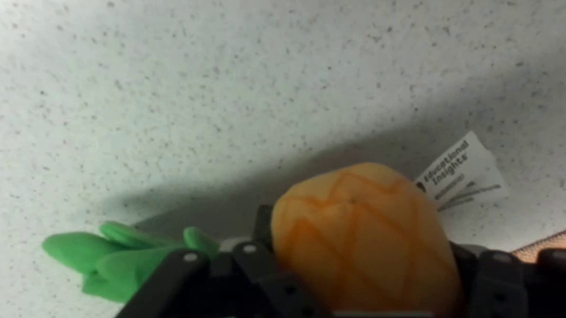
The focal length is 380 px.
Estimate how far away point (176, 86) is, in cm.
15.6
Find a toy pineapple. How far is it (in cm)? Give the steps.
Pixel: (367, 216)
Opposite edges: (270, 232), (448, 242)
Size in the image = √((448 − 270)² + (242 − 232)²) = 178 px
Real size ≈ 5.9 cm
Depth = focal length × real size ÷ size in the image = 380 × 5.9 ÷ 178 = 12.6 cm
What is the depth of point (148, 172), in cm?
17.8
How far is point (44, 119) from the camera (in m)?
0.161
